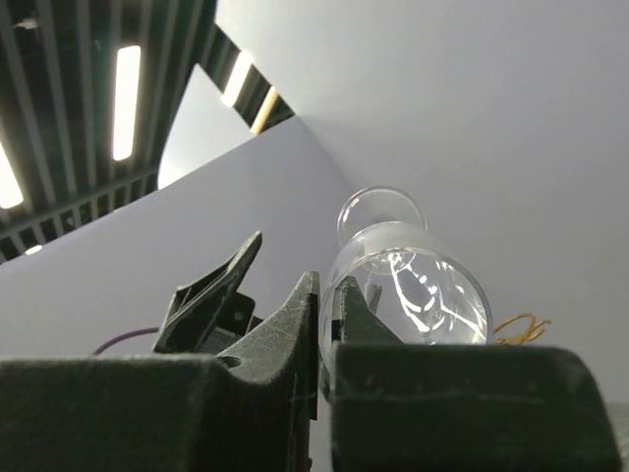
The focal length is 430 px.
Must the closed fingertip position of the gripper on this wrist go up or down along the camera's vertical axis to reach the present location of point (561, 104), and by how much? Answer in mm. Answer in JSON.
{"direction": "up", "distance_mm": 202}

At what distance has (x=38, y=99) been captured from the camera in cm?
236.2

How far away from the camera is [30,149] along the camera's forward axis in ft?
8.770

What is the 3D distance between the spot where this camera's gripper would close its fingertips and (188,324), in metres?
0.149

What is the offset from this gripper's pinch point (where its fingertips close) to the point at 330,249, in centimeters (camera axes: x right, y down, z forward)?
(3.3, 1.3, 86.2)

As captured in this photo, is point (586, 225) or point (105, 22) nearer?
point (586, 225)

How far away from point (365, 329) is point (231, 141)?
1.242m

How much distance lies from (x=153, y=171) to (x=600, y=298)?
3687 mm

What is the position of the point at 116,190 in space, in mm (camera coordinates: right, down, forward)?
(-1647, -383, 3696)

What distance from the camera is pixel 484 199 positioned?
76.9 centimetres

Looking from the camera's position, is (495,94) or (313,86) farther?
(313,86)

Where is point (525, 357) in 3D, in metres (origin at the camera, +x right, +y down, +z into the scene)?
(0.017, 0.010, 0.032)

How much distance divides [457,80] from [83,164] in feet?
10.109

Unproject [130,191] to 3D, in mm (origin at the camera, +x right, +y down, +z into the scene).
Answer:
(-1584, -388, 3816)

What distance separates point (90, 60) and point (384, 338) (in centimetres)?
270.9

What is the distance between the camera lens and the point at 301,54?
964 mm

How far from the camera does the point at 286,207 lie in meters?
1.016

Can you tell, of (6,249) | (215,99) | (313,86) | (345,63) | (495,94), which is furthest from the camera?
(6,249)

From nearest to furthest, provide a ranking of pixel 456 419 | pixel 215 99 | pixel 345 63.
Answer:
1. pixel 456 419
2. pixel 345 63
3. pixel 215 99

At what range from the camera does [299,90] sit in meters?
1.051

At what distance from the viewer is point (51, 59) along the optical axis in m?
2.186

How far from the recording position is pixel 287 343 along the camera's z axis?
8.6 cm

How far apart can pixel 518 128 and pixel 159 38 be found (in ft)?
7.863

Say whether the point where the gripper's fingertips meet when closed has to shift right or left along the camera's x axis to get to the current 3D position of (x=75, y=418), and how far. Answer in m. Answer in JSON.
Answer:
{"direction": "left", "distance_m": 0.024}

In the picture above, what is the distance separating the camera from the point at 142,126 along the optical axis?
10.256 feet

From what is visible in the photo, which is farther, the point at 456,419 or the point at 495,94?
the point at 495,94

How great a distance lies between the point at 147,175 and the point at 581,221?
3.675 meters
